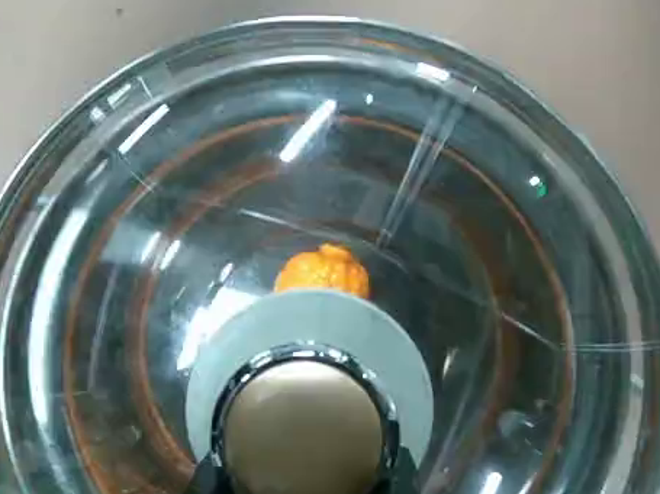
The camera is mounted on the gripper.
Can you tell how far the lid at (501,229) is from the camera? About 20.6 cm
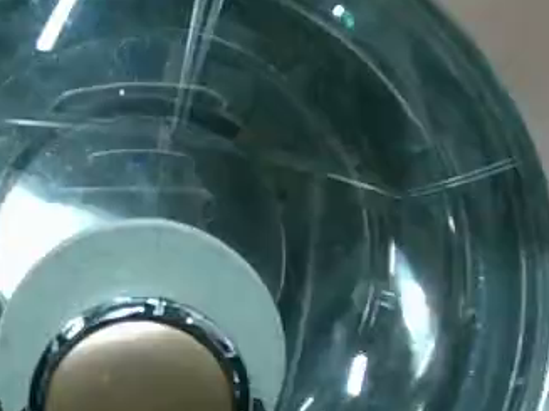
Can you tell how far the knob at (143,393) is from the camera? About 12.6 cm
